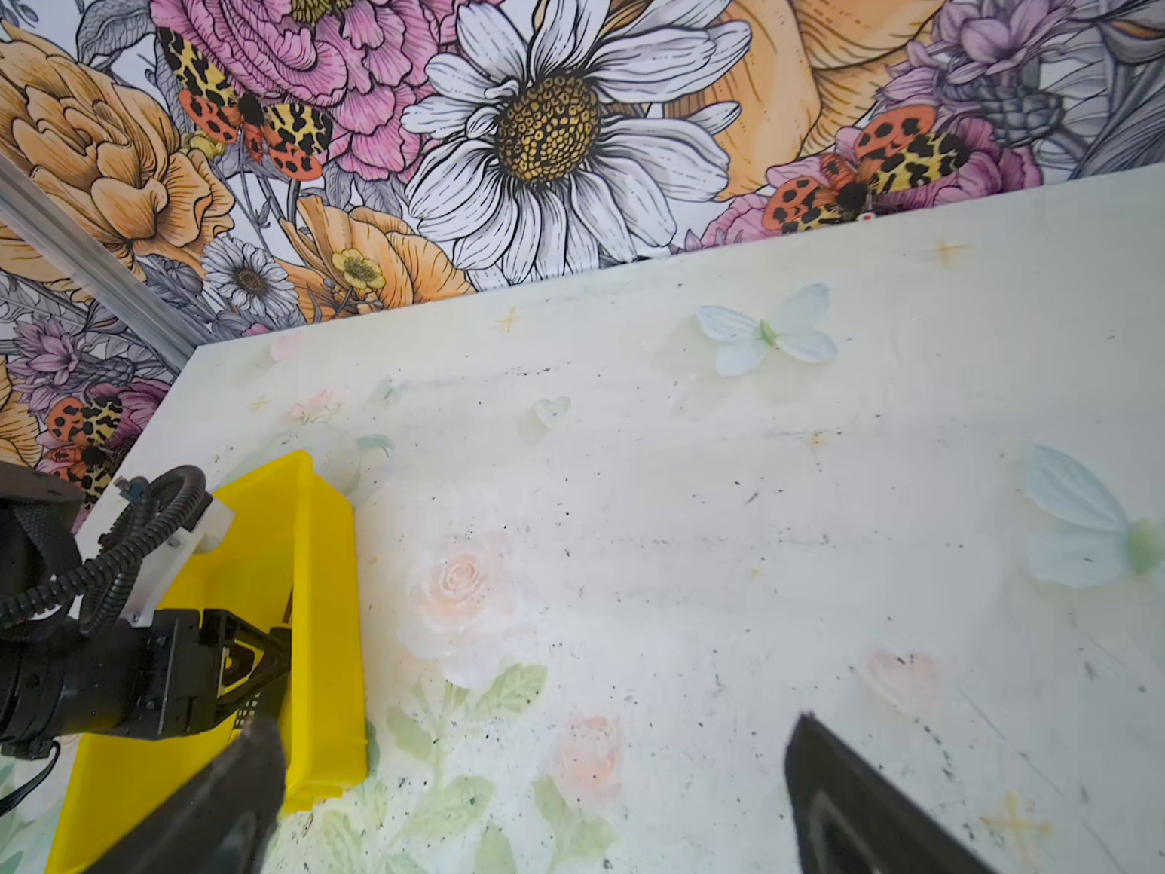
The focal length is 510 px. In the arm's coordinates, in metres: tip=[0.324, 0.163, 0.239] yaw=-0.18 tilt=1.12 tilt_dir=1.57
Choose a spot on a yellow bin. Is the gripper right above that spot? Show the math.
Yellow bin: pixel (278, 573)
Where the gripper would land: (674, 805)
Gap right in the image: about -0.319 m
Gap up in the image: about 0.168 m
Image right, in the arm's axes = (cos(yaw), sin(yaw)) = (cos(-0.18), sin(-0.18)) = (0.984, -0.179)
Image up, in the arm's axes = (-sin(yaw), cos(yaw)) = (0.179, 0.984)
Move = gap right * image right + gap up * image up = -0.319 * (0.984, -0.179) + 0.168 * (0.179, 0.984) = (-0.284, 0.222) m
Goal = tip + move = (0.324, 0.163) + (-0.284, 0.222) = (0.040, 0.385) m
Length of the move = sqrt((-0.284)^2 + 0.222^2) = 0.360 m
Lined up (within 0.02 m)? 0.360 >= 0.02, so no
